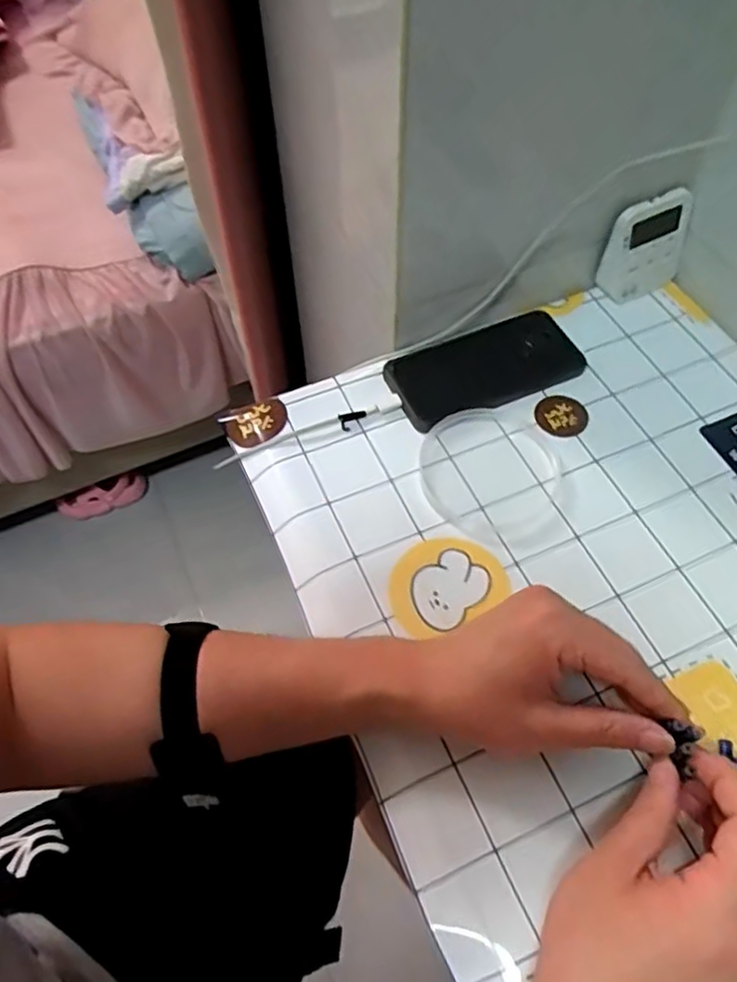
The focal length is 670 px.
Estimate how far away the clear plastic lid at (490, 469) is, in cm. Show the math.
Edges: (420, 477), (561, 477)
Actual size across the view ≈ 10.4 cm
Size in pixels = 561 - 420 = 141 px
Depth = focal length · actual size / size in pixels = 670 · 10.4 / 141 = 49.4 cm
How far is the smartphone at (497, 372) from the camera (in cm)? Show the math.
Edges: (399, 399), (569, 339)
Actual size across the view ≈ 14.6 cm
Size in pixels = √((569 - 399)² + (399 - 339)²) = 180 px
Depth = focal length · actual size / size in pixels = 670 · 14.6 / 180 = 54.3 cm
